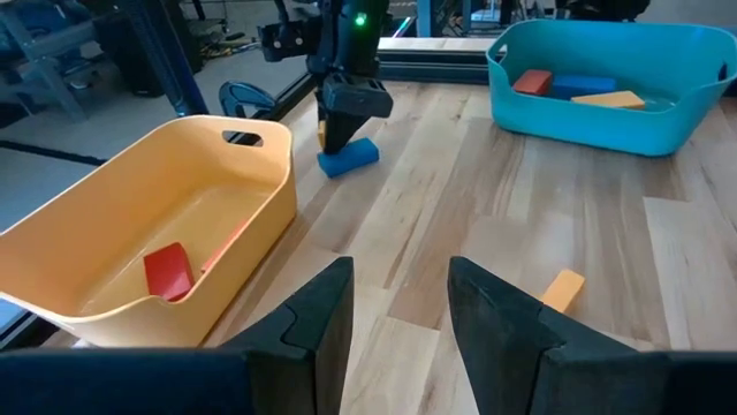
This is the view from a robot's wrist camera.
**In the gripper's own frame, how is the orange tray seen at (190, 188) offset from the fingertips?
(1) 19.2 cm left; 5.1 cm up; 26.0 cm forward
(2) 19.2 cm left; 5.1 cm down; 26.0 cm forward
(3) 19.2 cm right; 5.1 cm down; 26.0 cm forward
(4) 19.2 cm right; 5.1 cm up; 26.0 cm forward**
(2)

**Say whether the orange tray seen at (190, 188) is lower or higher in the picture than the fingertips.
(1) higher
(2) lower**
(1)

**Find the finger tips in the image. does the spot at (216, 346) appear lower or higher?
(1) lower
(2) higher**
(1)

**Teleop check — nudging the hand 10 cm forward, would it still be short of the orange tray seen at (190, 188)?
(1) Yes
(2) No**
(1)

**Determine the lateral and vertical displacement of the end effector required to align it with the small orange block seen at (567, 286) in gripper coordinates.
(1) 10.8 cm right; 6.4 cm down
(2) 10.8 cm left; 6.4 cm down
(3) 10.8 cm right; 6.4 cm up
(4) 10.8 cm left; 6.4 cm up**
(1)

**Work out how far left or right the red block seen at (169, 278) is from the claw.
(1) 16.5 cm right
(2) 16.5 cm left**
(2)

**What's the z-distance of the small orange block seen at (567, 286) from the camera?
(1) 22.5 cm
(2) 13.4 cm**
(1)

